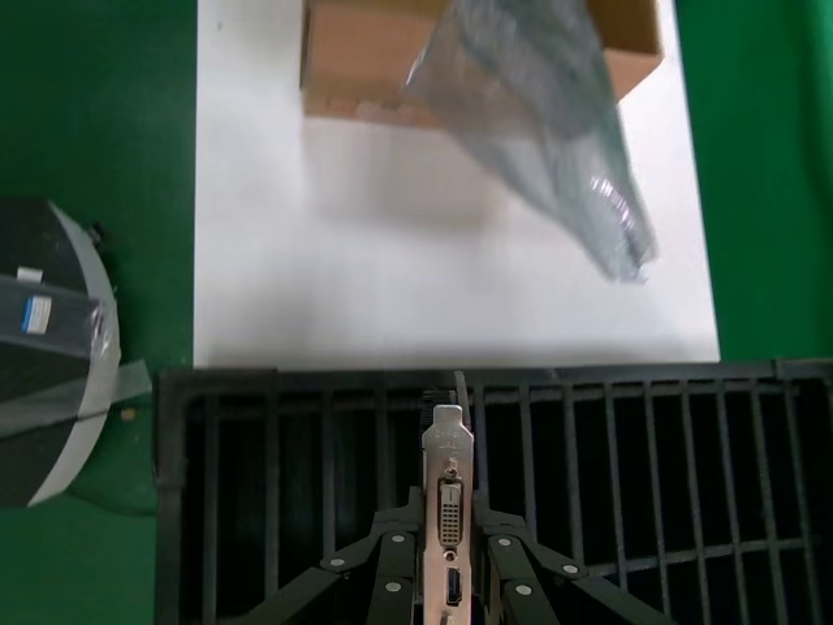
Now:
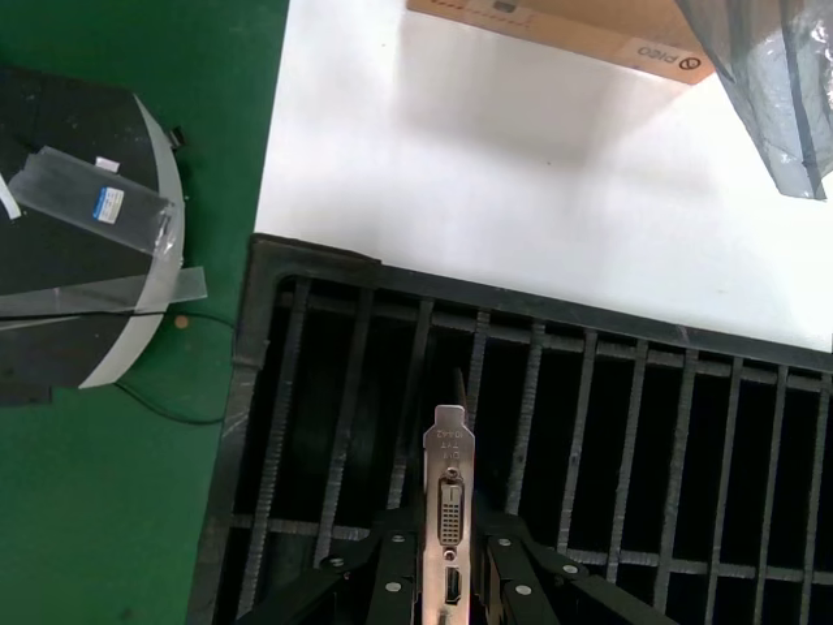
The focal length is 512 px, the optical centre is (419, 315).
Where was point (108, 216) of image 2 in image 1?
[38, 327]
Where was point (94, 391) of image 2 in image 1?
[44, 504]
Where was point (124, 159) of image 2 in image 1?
[46, 266]
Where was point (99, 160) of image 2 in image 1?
[20, 272]
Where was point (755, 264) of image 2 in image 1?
[643, 287]
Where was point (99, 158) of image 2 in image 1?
[20, 269]
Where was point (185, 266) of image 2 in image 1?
[124, 360]
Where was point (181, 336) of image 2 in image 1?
[129, 428]
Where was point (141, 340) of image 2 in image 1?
[88, 442]
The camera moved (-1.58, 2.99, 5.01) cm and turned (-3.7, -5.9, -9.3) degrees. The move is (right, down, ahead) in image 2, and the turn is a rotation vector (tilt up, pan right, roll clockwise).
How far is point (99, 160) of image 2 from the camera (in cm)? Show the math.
In image 1: (20, 272)
Lens distortion: small
Corrected for the turn = (20, 272) rotated by (3.7, 5.9, 9.3) degrees = (108, 186)
Disparity in y = 186 - 160 = 26 px
Pixels from centre = 186 - 315 = -129 px
Depth = (focal length × move down - pixels from centre × move ahead) / disparity = (512 × 2.99 - (-129) × 5.01) / 26 = (1530.88 - (-646.29)) / 26 = 2177.17 / 26 = 83.7 cm
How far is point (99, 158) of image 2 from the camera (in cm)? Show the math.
In image 1: (20, 269)
Lens distortion: small
Corrected for the turn = (20, 269) rotated by (3.7, 5.9, 9.3) degrees = (109, 184)
Disparity in y = 184 - 158 = 26 px
Pixels from centre = 184 - 315 = -131 px
Depth = (focal length × move down - pixels from centre × move ahead) / disparity = (512 × 2.99 - (-131) × 5.01) / 26 = (1530.88 - (-656.31)) / 26 = 2187.19 / 26 = 84.1 cm
